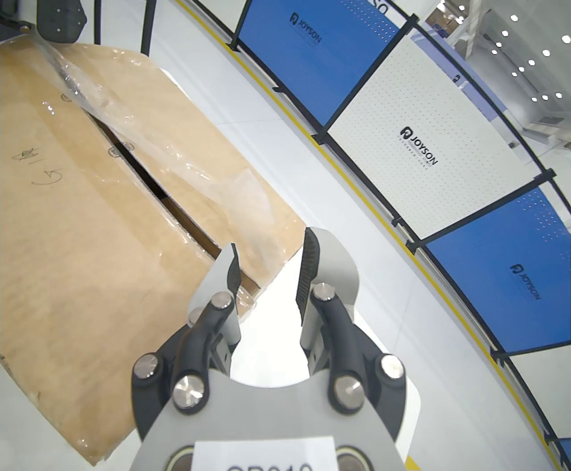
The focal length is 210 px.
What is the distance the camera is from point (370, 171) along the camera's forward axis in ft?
7.149

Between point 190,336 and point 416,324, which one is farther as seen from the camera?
point 416,324

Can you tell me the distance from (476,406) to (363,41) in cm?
301.3

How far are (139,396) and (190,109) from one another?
0.851ft

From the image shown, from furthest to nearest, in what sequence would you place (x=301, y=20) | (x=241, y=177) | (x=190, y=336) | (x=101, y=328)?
(x=301, y=20) > (x=241, y=177) > (x=101, y=328) > (x=190, y=336)

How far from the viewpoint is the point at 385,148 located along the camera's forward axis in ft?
6.565

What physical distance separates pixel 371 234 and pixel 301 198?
2.349ft

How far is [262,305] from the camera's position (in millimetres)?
348

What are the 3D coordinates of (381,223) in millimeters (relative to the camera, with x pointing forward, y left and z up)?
(2010, -997, 119)

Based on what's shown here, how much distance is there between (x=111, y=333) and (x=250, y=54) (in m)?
3.075

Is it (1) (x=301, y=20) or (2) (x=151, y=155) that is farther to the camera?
(1) (x=301, y=20)

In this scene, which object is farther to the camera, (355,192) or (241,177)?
(355,192)

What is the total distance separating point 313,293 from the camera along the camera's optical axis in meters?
0.085

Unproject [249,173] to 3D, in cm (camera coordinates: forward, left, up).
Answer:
(22.7, 2.8, 6.6)

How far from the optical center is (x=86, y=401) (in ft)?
0.321

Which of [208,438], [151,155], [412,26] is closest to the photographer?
[208,438]

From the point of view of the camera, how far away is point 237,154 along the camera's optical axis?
23.6 cm

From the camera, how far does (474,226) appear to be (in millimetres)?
1782

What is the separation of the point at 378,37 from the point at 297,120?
0.963 metres

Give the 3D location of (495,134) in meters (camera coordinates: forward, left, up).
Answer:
(1.451, -1.650, 0.778)

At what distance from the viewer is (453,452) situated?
1.172 metres

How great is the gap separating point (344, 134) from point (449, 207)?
1.209m

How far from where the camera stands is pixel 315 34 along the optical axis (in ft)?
6.092
